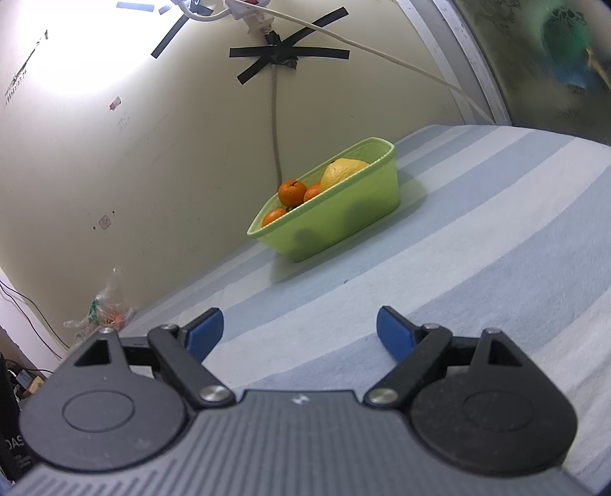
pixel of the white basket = No white basket visible
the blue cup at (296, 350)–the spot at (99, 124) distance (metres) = Not in the image
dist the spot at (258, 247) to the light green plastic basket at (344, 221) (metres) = 0.212
